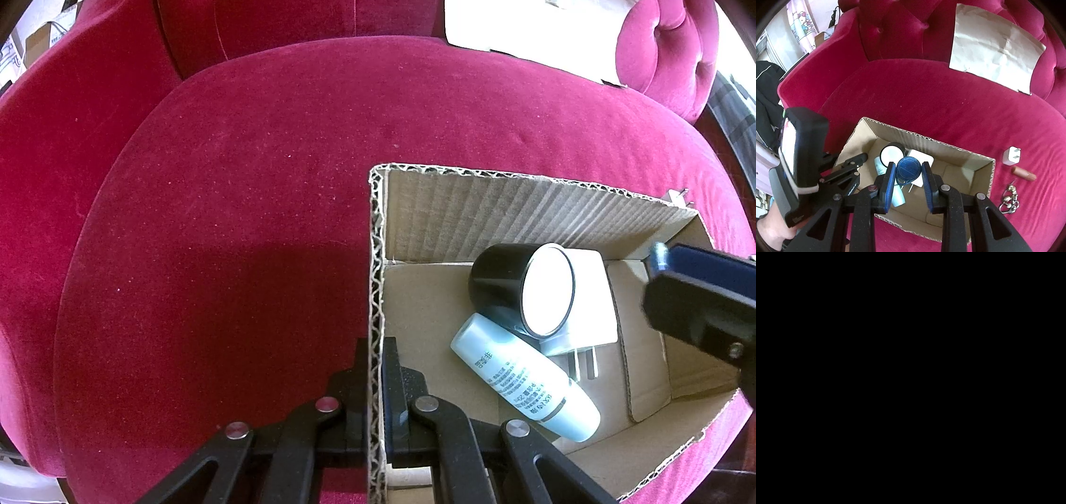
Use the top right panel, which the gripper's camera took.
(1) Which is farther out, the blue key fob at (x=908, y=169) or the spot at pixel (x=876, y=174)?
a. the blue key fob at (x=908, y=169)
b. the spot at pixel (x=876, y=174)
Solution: b. the spot at pixel (x=876, y=174)
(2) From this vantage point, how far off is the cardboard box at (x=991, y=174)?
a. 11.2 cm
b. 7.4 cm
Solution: a. 11.2 cm
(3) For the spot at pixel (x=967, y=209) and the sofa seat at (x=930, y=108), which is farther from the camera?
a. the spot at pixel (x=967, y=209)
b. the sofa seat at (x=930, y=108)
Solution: b. the sofa seat at (x=930, y=108)
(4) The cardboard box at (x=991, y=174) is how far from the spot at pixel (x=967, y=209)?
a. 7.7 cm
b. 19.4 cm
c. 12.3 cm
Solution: a. 7.7 cm
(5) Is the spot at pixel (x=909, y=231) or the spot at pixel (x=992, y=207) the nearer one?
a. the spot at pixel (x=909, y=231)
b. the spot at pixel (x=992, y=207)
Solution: b. the spot at pixel (x=992, y=207)
